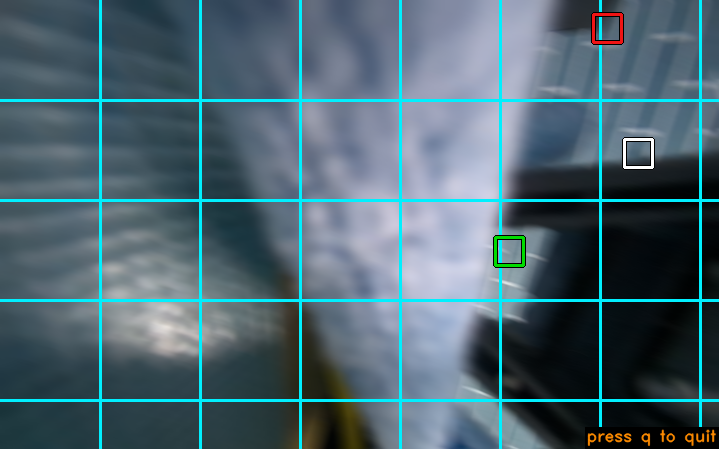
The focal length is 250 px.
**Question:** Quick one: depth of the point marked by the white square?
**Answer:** around 39.9 centimeters

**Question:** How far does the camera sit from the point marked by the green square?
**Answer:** around 49.3 centimeters

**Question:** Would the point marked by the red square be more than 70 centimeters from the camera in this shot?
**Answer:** no

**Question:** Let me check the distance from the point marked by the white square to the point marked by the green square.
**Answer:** around 23.1 centimeters

